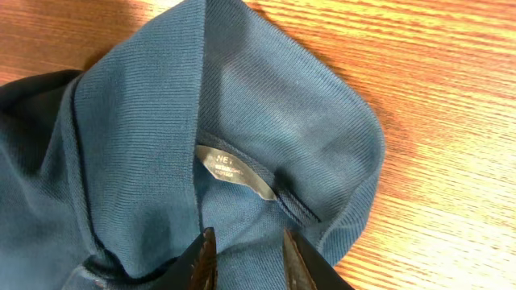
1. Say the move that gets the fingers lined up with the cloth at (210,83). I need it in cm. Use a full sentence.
The sideways and vertical offset from the gripper's axis to the cloth is 2.5 centimetres to the left and 4.1 centimetres up.
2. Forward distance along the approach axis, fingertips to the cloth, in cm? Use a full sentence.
In the pointing direction, the distance still to close between the jaws and the cloth is 7.6 centimetres.
